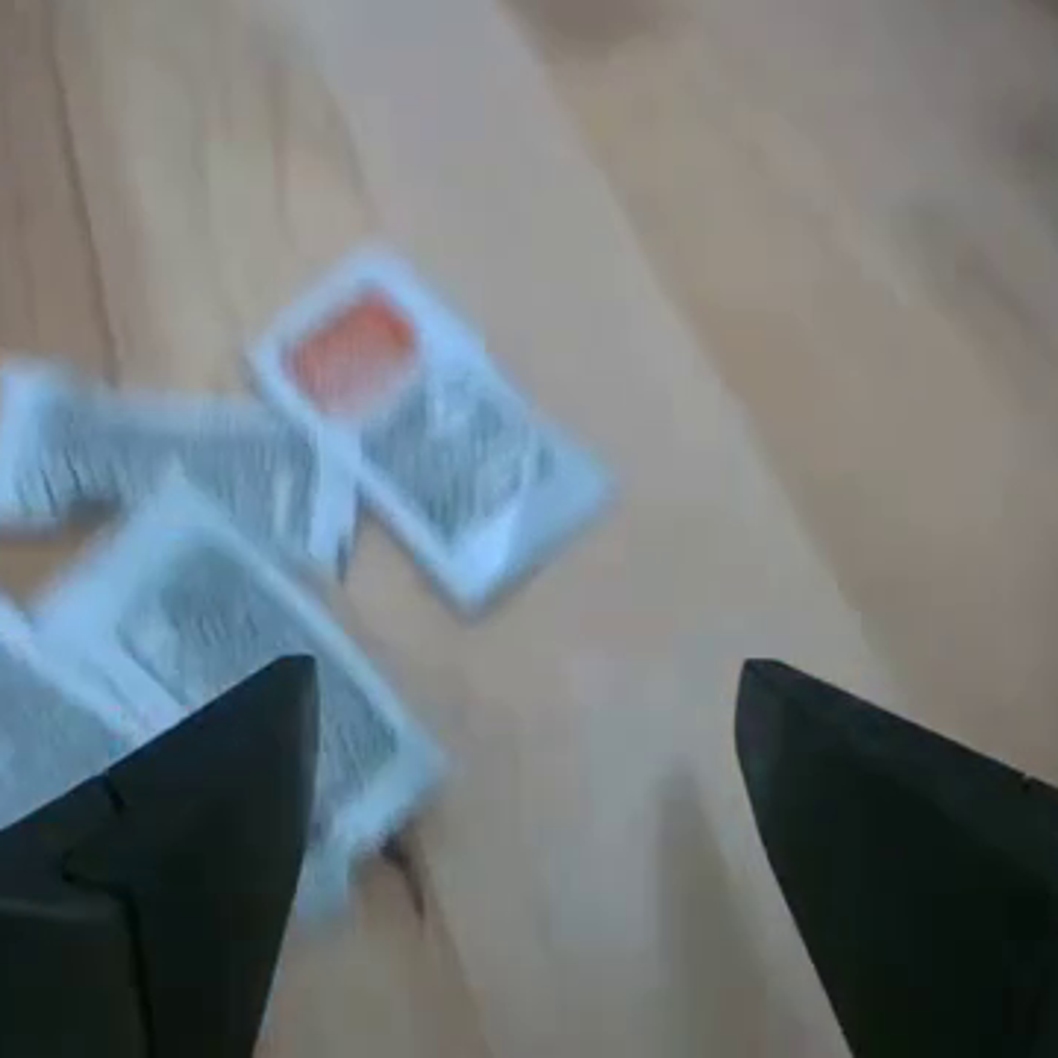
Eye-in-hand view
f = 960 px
| depth at the orange label | 16.4 cm |
| the crinkled white packet at (480, 483) depth | 15.1 cm |
| width of the orange label | 2.3 cm |
